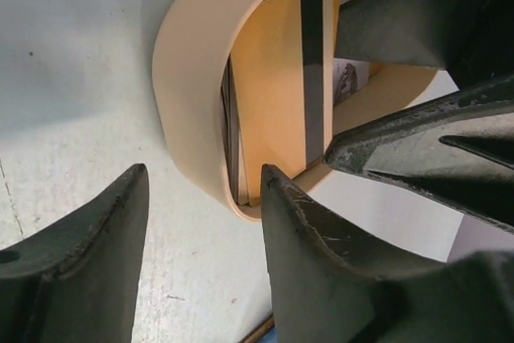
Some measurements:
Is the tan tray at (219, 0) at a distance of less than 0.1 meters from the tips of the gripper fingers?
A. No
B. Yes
B
